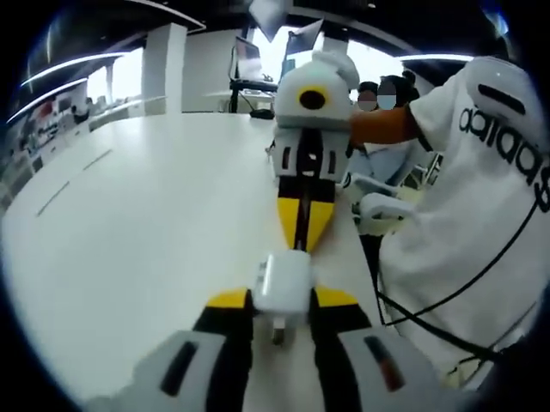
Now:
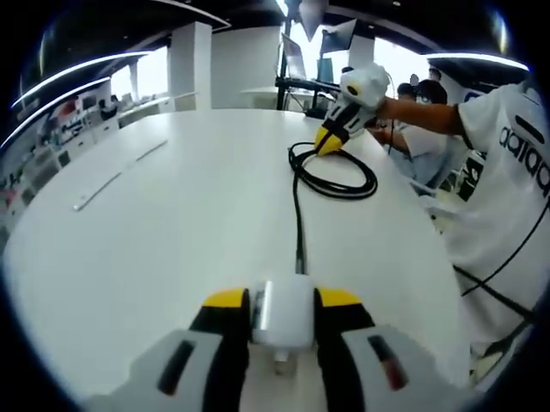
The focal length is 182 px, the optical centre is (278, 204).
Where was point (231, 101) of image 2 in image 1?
[201, 104]
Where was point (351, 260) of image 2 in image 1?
[211, 261]
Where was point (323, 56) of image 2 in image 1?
[287, 57]
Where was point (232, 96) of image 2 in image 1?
[202, 99]
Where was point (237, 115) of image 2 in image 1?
[184, 119]
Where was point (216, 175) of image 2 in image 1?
[134, 179]
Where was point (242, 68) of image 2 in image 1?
[214, 71]
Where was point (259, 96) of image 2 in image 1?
[224, 99]
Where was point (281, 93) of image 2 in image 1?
[235, 95]
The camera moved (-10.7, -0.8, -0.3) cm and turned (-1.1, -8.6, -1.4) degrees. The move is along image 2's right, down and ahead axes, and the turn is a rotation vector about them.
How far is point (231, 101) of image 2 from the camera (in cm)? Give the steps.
In image 1: (201, 104)
Lens distortion: too large to triangulate
Depth ≈ 438.9 cm
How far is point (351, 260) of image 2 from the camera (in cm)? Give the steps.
In image 1: (211, 261)
Lens distortion: too large to triangulate
Depth ≈ 15.8 cm
